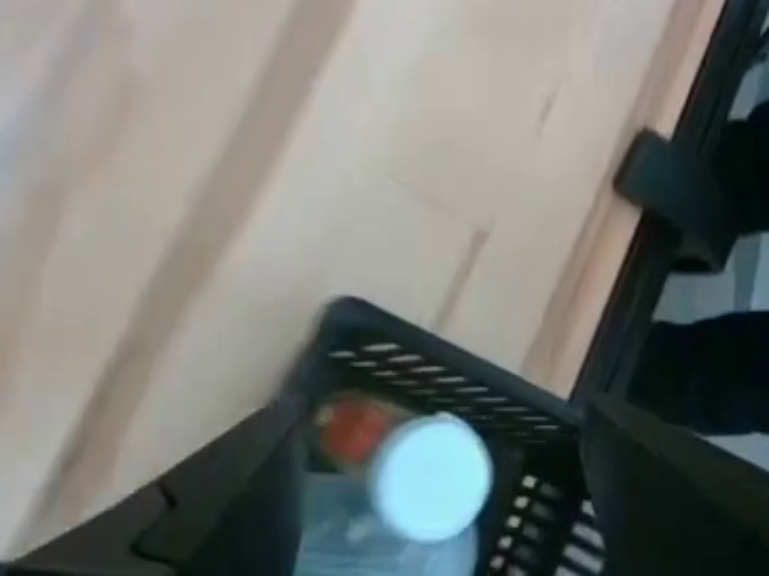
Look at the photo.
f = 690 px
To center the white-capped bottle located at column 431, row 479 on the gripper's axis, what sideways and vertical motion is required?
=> Shift 0.1 in left and 1.4 in down.
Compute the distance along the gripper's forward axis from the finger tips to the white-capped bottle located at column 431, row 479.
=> 1.5 in in the pointing direction.
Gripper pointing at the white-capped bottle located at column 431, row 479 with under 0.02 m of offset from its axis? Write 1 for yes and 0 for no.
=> 0
